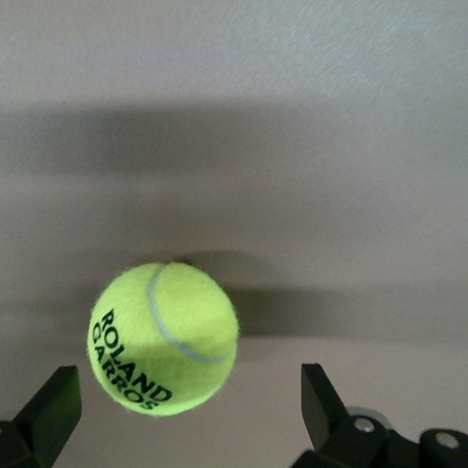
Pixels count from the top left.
Taken left-right from the claw, the ball is located 9mm left.
Viewed through the wrist-mounted camera, the ball is displaced vertically from the gripper's boresight by 24mm up.
